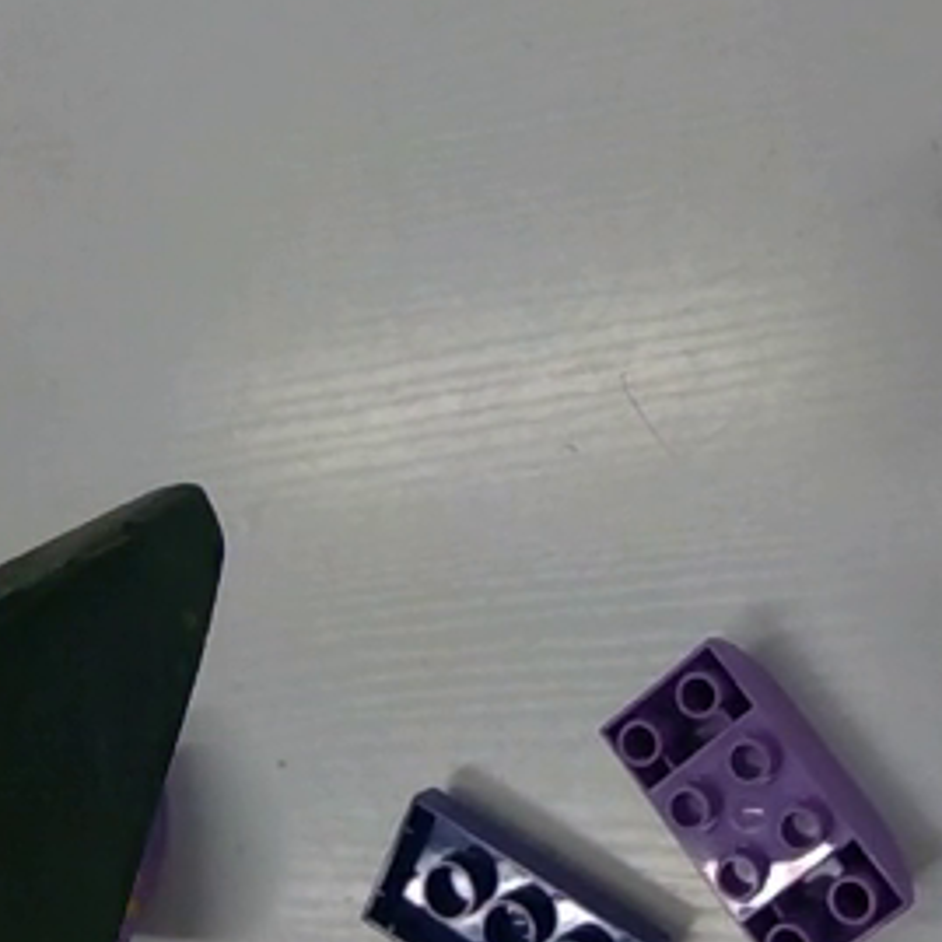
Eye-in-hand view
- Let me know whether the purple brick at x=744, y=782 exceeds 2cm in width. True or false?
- true
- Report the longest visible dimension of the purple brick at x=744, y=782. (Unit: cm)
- 6.4cm
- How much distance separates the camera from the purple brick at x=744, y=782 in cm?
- 27.4cm
